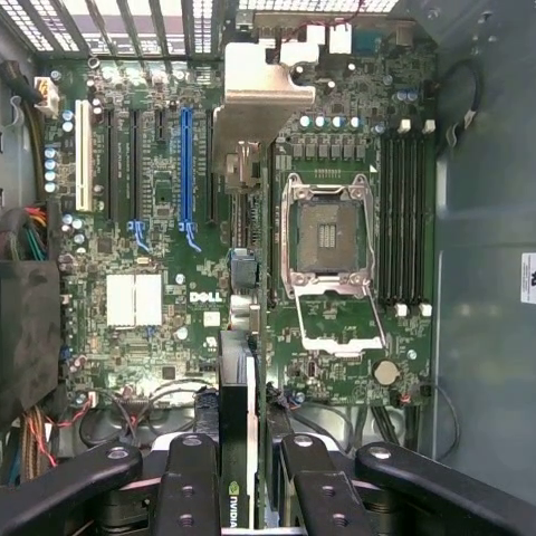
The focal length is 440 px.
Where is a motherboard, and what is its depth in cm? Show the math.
Pixel: (160, 246)
Endpoints: (61, 219), (432, 220)
Span in pixels = √((432 - 61)² + (220 - 219)²) = 371 px
Physical span ≈ 30.3 cm
Depth = focal length × physical span / span in pixels = 440 × 30.3 / 371 = 35.9 cm
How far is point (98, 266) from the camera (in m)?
0.36
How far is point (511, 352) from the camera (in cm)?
27.0
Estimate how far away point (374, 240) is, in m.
0.36
